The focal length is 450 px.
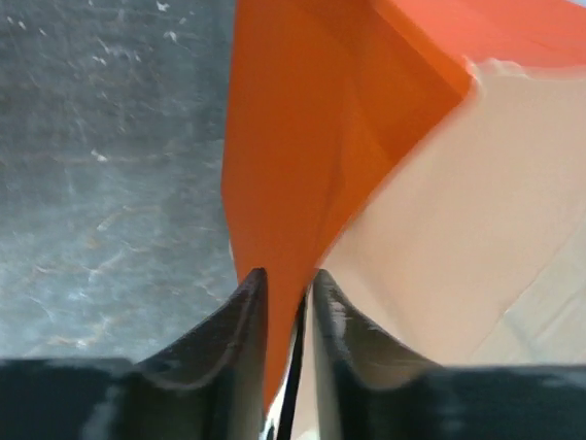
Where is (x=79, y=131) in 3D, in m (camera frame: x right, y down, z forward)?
(-0.173, -0.072, 0.360)

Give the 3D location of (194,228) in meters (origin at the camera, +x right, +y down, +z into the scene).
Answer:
(-0.103, 0.009, 0.463)

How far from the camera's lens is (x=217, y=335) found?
93mm

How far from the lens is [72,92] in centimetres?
35.0

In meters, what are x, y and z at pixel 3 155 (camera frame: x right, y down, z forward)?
(-0.211, -0.047, 0.322)

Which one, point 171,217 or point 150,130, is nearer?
point 150,130

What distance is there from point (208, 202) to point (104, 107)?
5.61 inches

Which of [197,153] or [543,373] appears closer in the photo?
[543,373]

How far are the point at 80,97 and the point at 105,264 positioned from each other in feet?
0.473

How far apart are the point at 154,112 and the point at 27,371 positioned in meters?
0.403

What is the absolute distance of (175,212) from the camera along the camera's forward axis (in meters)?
0.443

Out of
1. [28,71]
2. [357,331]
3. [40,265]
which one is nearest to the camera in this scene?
[357,331]

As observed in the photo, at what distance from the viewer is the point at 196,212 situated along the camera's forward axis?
0.462 meters

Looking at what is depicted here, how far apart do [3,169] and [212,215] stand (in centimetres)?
20.2

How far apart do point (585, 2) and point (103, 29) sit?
0.780 meters

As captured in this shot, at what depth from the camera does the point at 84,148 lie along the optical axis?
1.198 feet

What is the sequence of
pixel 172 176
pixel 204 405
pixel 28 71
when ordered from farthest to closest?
1. pixel 172 176
2. pixel 28 71
3. pixel 204 405

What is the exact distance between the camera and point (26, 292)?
35.2 cm

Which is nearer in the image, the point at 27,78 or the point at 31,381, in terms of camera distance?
the point at 31,381

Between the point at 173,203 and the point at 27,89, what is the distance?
0.521 ft

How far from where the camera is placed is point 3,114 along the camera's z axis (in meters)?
0.318

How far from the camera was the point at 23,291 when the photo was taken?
350mm

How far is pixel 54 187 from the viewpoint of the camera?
1.159 ft
